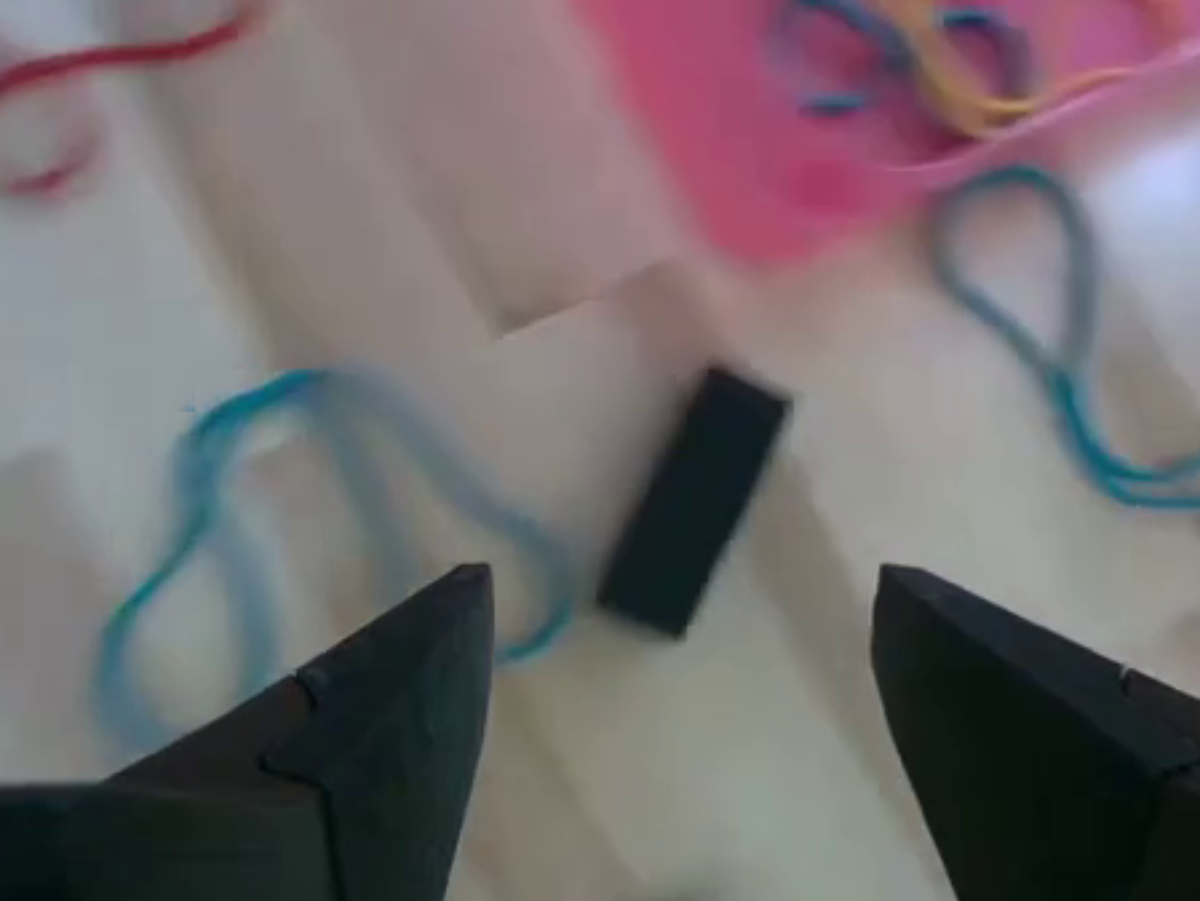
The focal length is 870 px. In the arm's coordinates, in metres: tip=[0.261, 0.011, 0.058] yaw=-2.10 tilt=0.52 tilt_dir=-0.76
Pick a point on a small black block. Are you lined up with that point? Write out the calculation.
Small black block: pixel (690, 498)
Spot straight below the gripper: (633, 605)
Gap right in the image ~ 0.011 m
Gap up in the image ~ 0.021 m
Image right, in the arm's axes = (cos(yaw), sin(yaw)) = (cos(-2.10), sin(-2.10)) = (-0.505, -0.863)
Image up, in the arm's axes = (-sin(yaw), cos(yaw)) = (0.863, -0.505)
Move = gap right * image right + gap up * image up = 0.011 * (-0.505, -0.863) + 0.021 * (0.863, -0.505) = (0.013, -0.020) m
Target = tip + move = (0.261, 0.011) + (0.013, -0.020) = (0.274, -0.009) m
Length of the move = sqrt(0.013**2 + (-0.020)**2) = 0.024 m
Lined up (within 0.02 m)? 0.024 >= 0.02, so no
